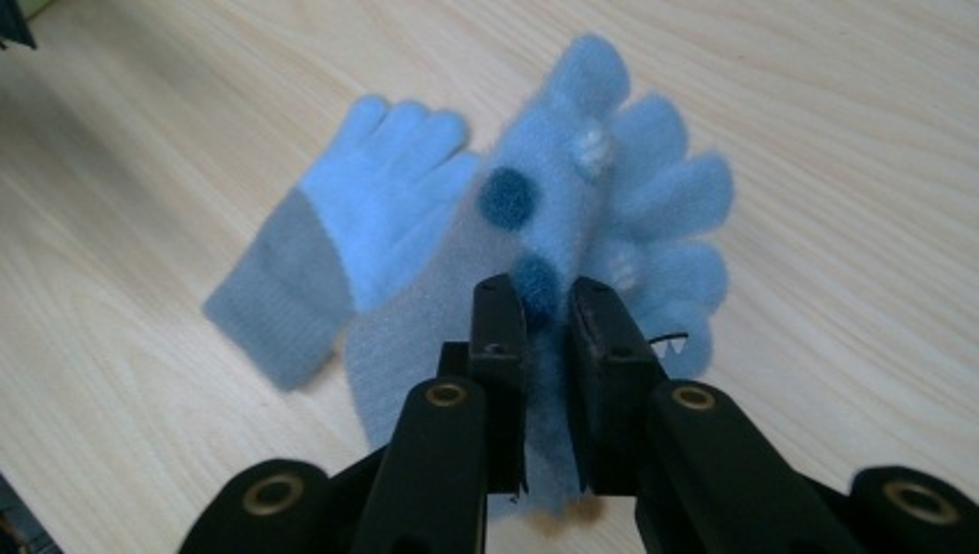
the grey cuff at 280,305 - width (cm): 5
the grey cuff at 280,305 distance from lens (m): 0.20
